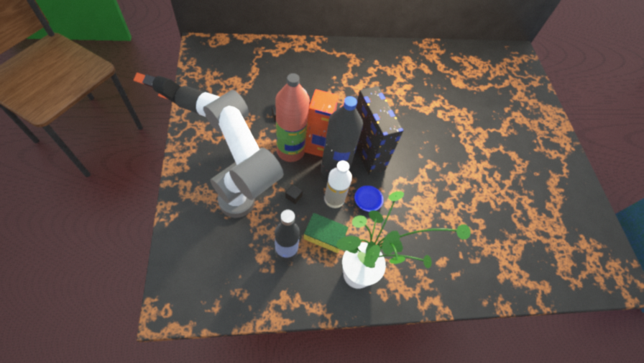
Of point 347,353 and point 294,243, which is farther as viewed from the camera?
point 347,353

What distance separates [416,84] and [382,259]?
729mm

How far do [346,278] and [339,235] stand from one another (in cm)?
12.3

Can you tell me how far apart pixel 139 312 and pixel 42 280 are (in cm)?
47.8

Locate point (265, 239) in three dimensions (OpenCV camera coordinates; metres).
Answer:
(-0.155, 0.159, 1.048)

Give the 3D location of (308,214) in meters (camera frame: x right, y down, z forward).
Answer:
(-0.038, 0.096, 1.096)

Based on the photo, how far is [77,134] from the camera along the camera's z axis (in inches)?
84.52

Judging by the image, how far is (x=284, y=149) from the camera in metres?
1.126

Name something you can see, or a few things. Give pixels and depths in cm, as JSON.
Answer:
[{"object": "sponge", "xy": [325, 232], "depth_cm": 103.2}, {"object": "block", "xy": [294, 194], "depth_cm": 108.5}, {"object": "bottle", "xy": [287, 238], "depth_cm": 88.8}]

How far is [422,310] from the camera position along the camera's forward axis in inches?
39.08

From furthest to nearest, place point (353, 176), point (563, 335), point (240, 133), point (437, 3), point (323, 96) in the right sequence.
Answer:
1. point (563, 335)
2. point (437, 3)
3. point (353, 176)
4. point (323, 96)
5. point (240, 133)

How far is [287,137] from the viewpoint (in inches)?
42.10

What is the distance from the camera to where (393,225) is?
3.626 ft

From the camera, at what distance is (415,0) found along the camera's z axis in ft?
4.493

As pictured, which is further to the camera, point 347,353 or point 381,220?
point 347,353

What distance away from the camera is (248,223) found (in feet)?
3.498

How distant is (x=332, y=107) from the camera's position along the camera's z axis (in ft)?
3.366

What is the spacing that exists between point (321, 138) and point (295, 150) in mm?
87
